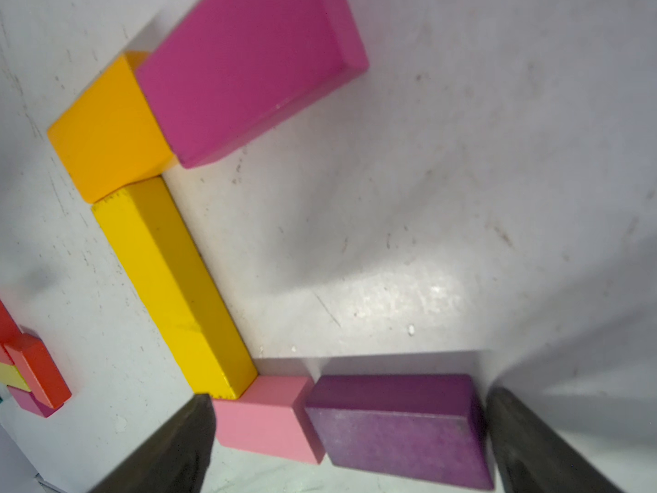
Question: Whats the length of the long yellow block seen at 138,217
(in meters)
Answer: Best guess, 0.089 m.

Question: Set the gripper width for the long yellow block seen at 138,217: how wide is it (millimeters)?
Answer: Just about 31 mm.

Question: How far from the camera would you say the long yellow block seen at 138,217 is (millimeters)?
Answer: Looks like 111 mm.

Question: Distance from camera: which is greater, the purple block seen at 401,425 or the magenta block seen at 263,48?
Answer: Looks like the purple block.

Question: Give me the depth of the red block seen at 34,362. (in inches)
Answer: I'd say 9.9 in.

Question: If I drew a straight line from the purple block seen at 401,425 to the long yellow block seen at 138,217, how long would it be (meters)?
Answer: ~0.112 m

